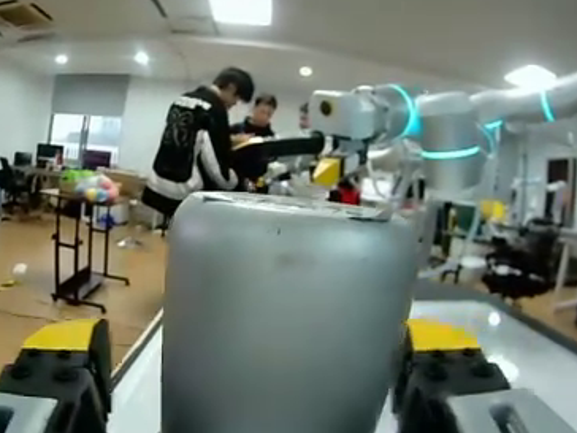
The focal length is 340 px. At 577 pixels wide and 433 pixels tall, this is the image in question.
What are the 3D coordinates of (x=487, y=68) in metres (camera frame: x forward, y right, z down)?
(3.462, 2.613, -1.780)

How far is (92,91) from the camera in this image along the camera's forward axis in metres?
4.25

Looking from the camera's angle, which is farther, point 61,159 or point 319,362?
point 61,159

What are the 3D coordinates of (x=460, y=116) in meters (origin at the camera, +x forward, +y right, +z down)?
(0.463, 0.274, -0.148)

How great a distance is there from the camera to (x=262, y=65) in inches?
166.91

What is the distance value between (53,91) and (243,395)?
19.696 ft

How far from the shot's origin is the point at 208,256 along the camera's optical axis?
65mm

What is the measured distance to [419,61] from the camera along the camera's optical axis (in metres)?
3.65

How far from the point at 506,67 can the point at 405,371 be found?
459.4cm

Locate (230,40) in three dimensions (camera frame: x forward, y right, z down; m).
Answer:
(3.536, -0.659, -2.071)

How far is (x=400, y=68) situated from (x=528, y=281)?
315.8 centimetres

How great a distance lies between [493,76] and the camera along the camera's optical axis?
3.64 metres

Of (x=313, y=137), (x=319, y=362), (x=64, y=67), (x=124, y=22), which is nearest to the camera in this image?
(x=319, y=362)

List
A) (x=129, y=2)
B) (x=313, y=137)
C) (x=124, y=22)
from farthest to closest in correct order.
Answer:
(x=124, y=22) → (x=129, y=2) → (x=313, y=137)

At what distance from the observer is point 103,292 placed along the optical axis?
218.6 centimetres

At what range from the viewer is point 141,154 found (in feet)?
14.68

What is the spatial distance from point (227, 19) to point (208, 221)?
364.5cm

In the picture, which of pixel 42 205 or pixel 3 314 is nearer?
pixel 3 314

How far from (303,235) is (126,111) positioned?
16.953 ft

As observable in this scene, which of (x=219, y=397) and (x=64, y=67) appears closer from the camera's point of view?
(x=219, y=397)

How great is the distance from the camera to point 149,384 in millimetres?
268

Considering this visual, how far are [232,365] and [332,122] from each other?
17.07 inches

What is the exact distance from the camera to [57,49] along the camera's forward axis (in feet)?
11.14
